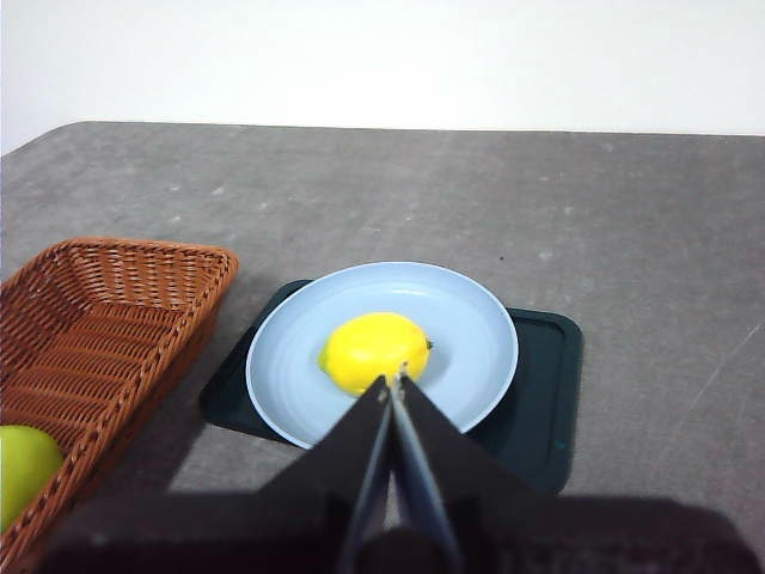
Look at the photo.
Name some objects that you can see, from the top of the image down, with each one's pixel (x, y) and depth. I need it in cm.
brown wicker basket: [95, 333], 46.8 cm
yellow lemon: [363, 348], 35.8 cm
light blue plate: [472, 362], 40.1 cm
black tray: [530, 432], 35.8 cm
green apple: [29, 457], 30.9 cm

